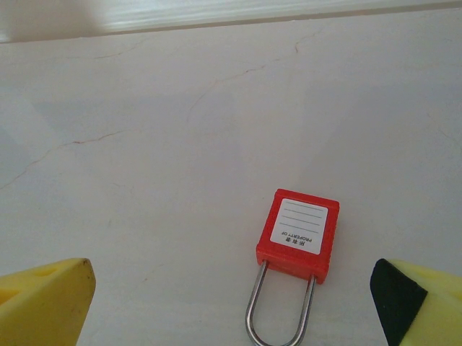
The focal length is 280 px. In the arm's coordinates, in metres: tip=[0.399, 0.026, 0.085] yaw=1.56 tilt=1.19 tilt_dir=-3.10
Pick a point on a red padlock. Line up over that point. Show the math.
Red padlock: at (297, 233)
Going straight down, the gripper lands at: (250, 326)
Gap right in the picture ≈ 0.030 m
Gap up in the picture ≈ 0.042 m
Picture right, in the arm's axes = (cos(yaw), sin(yaw)) = (cos(1.56), sin(1.56)) = (0.011, 1.000)
Picture up, in the arm's axes = (-sin(yaw), cos(yaw)) = (-1.000, 0.011)
Move = gap right · picture right + gap up · picture up = 0.030 · (0.011, 1.000) + 0.042 · (-1.000, 0.011) = (-0.042, 0.030) m
Goal = tip + move = (0.399, 0.026) + (-0.042, 0.030) = (0.357, 0.056) m
Distance to move = √((-0.042)² + 0.030²) = 0.052 m
Lined up to begin with (within 0.02 m)? 0.052 ≥ 0.02, so no
